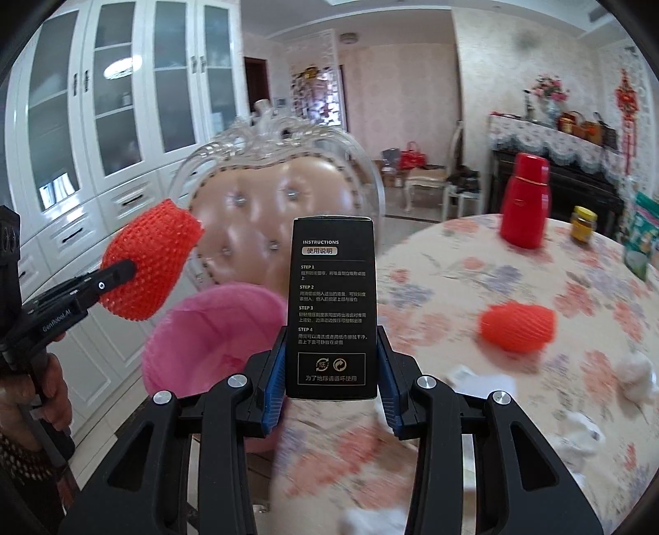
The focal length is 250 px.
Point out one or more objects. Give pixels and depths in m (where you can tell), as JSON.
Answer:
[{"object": "tablecloth", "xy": [384, 490]}, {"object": "table", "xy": [453, 255], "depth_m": 0.507}]

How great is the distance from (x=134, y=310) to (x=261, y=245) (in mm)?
415

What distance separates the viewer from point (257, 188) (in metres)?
0.543

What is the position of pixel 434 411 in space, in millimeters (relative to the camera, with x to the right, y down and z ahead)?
(30, 41, 62)

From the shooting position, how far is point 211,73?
1.112 metres

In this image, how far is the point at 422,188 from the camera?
2861 millimetres

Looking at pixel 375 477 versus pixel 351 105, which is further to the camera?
pixel 351 105

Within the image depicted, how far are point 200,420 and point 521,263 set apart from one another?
61.6 centimetres

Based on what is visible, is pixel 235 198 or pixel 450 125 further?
pixel 450 125

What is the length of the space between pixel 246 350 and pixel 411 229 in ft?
7.743

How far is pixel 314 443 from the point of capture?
0.727 ft

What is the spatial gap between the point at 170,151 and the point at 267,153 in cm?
98.4

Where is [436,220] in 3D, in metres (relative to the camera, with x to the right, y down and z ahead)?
(1.178, -0.579, 2.635)

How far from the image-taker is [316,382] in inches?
3.83

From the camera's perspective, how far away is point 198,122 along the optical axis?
1177mm

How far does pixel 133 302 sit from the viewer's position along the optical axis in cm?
17.4

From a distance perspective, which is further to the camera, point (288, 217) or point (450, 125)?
point (450, 125)

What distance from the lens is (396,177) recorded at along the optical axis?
3618mm
